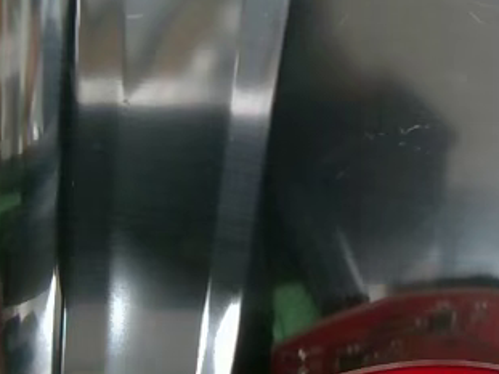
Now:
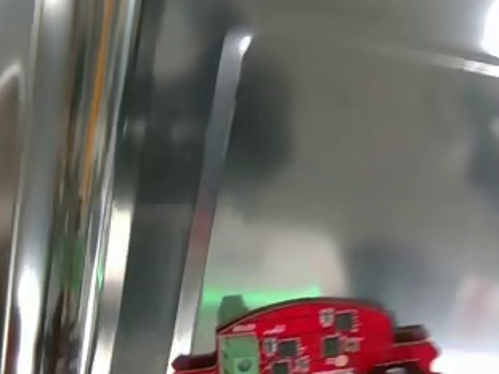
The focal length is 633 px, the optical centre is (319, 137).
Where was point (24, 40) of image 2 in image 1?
out of view
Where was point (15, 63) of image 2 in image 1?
out of view
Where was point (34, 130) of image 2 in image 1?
out of view
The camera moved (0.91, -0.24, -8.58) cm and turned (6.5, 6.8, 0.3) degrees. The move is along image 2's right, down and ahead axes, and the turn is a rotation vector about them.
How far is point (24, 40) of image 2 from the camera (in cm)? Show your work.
In image 1: out of view, so can't triangulate
Depth ≈ 13.2 cm
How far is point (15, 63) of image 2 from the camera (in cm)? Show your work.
In image 1: out of view, so can't triangulate
Depth ≈ 13.2 cm
